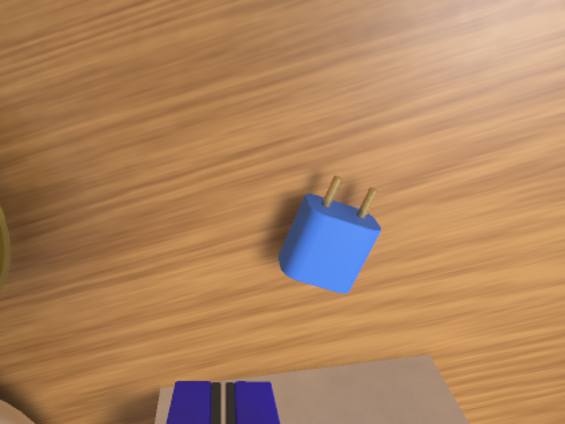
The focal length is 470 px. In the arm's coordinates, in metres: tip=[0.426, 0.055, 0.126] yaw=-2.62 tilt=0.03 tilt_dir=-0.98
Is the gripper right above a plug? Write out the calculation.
Plug: pixel (330, 240)
Where the gripper would land: (223, 201)
Offset right in the image: about 0.052 m
Offset up in the image: about -0.009 m
Image right, in the arm's axes = (cos(yaw), sin(yaw)) = (cos(-2.62), sin(-2.62)) = (-0.867, -0.498)
Image up, in the arm's axes = (-sin(yaw), cos(yaw)) = (0.498, -0.867)
Move = offset right * image right + offset up * image up = 0.052 * (-0.867, -0.498) + (-0.009) * (0.498, -0.867) = (-0.050, -0.018) m
Goal = tip + move = (0.426, 0.055) + (-0.050, -0.018) = (0.376, 0.037) m
Distance to move = sqrt((-0.050)^2 + (-0.018)^2) = 0.053 m
Lined up (within 0.02 m)? 0.053 >= 0.02, so no
